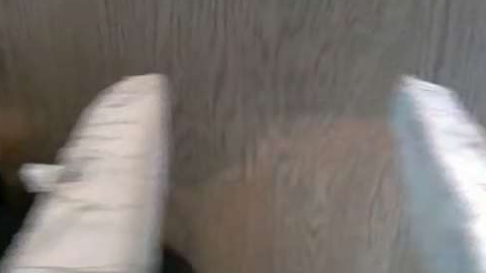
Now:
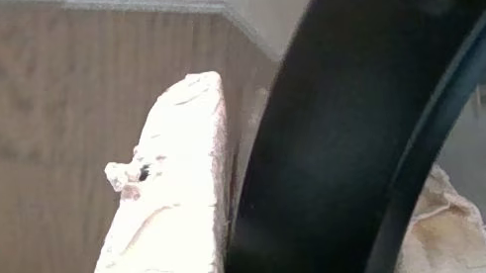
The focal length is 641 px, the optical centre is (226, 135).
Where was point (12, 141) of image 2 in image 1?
out of view
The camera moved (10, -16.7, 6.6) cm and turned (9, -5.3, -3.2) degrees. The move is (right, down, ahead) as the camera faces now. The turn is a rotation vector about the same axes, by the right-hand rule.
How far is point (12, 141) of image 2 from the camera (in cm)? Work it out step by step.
Match in image 1: out of view, so can't triangulate
Estimated depth ≈ 53.5 cm
